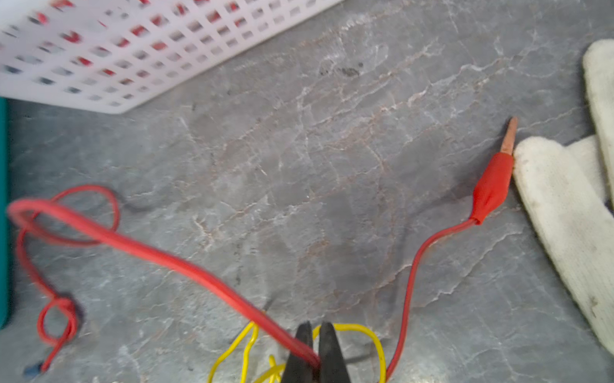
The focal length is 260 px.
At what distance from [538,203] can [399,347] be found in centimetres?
10.2

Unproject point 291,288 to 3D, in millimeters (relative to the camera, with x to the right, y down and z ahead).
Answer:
(-9, 54, 153)

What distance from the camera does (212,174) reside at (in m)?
0.172

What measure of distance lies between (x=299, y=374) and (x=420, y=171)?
12.1 centimetres

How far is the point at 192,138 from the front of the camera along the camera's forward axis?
178 millimetres

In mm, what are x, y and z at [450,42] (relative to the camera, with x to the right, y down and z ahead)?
(90, -87, 159)

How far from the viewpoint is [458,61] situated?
15.6 cm

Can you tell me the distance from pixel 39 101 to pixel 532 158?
0.857 feet

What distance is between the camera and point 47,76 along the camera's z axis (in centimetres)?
12.1

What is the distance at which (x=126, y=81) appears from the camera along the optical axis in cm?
14.9

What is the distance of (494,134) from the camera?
0.482 feet

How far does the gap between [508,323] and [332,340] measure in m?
0.111

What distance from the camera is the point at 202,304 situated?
6.32 inches

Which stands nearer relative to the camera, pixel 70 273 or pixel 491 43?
pixel 491 43

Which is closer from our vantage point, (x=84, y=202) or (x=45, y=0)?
(x=45, y=0)

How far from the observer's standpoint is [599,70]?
0.446ft

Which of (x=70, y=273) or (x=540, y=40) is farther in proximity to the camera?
(x=70, y=273)

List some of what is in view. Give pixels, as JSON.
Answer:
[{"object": "red cable", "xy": [164, 259]}]
